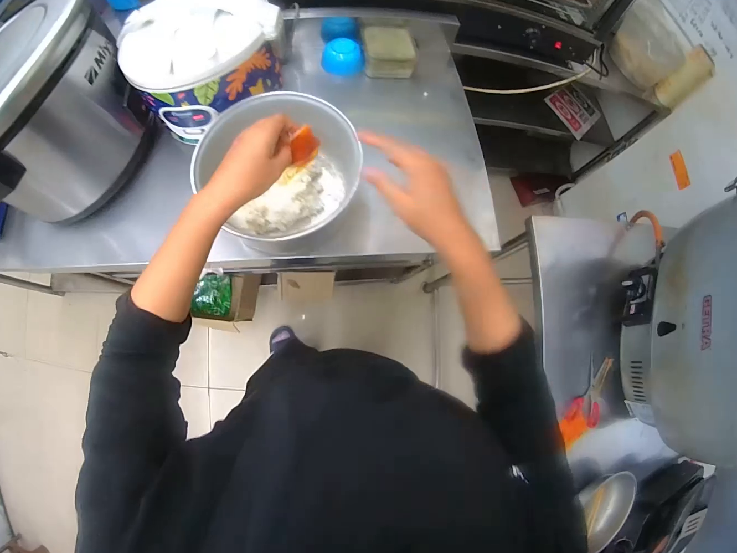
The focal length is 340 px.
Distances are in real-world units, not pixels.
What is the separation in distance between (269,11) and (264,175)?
291 millimetres

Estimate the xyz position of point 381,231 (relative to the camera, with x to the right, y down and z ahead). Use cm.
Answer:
(2.2, -7.4, 55.9)

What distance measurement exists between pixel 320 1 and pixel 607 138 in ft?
4.75

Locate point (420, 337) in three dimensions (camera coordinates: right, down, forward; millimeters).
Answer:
(191, 219, 1204)

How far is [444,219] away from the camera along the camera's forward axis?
308mm

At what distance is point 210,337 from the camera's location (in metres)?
1.26

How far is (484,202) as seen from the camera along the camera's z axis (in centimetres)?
59.6

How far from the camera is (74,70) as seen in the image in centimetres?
26.5

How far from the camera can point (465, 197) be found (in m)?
0.60

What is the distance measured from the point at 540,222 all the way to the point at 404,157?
0.49 metres

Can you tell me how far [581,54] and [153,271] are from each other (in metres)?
1.08

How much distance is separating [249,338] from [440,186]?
3.934 feet

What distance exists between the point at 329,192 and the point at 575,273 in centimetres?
56.0

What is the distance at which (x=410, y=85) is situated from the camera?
629mm

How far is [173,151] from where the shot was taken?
1.859ft

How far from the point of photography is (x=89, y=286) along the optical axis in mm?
1171

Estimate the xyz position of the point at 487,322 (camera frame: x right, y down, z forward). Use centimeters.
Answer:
(11.9, 4.6, 32.4)

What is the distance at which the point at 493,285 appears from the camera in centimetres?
31.9
